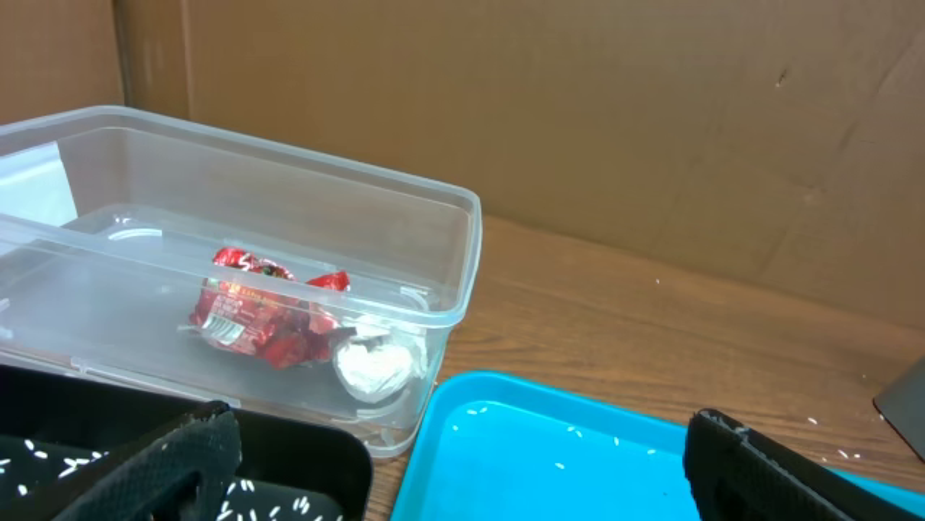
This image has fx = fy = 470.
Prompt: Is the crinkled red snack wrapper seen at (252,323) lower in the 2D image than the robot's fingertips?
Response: no

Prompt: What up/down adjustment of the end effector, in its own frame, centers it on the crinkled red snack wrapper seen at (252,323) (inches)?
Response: 2.5 inches down

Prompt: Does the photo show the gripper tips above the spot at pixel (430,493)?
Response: yes

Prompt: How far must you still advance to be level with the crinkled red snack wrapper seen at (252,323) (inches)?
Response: approx. 5.2 inches

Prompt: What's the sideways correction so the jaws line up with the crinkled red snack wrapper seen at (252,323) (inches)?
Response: 4.3 inches left

